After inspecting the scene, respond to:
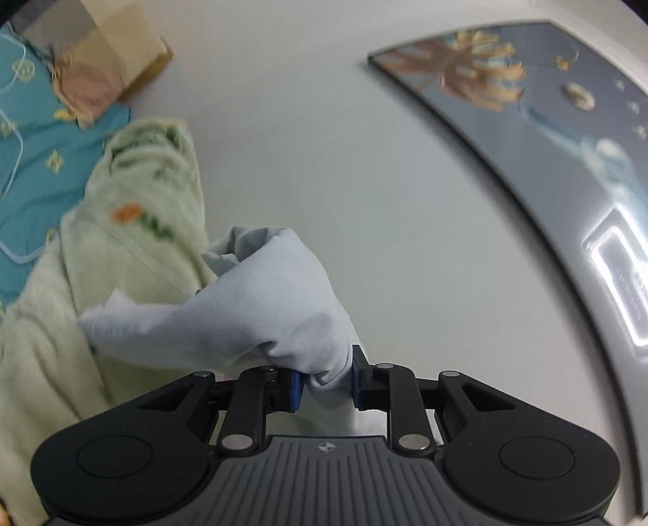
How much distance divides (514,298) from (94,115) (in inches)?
41.97

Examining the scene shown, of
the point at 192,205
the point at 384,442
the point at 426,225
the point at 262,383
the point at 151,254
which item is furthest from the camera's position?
the point at 426,225

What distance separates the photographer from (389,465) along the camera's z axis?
53 mm

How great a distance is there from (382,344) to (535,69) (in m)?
0.951

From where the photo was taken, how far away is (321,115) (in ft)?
2.363

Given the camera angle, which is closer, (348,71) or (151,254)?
(151,254)

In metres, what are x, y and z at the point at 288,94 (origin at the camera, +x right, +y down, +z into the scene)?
(-0.115, -0.579, 0.792)

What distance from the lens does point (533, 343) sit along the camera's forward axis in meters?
0.431

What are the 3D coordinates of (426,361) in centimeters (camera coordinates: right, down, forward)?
(16.9, 13.3, 48.0)

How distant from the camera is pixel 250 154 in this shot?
0.744 meters

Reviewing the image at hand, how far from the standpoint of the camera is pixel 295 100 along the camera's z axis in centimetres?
77.2

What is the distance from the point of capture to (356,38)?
823mm

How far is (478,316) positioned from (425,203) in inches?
9.57

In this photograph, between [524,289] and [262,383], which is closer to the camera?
[262,383]

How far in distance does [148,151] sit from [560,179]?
2.615 ft

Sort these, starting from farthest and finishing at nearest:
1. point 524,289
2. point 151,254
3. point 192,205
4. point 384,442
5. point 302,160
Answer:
1. point 302,160
2. point 524,289
3. point 192,205
4. point 151,254
5. point 384,442

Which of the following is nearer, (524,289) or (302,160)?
(524,289)

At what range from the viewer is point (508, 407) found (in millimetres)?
70

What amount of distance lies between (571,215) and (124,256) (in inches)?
29.11

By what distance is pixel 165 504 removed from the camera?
0.037 m

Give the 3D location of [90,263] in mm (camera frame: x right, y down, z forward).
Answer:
(-239, -20, 238)

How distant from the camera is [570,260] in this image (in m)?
0.439

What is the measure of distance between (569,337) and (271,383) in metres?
0.561
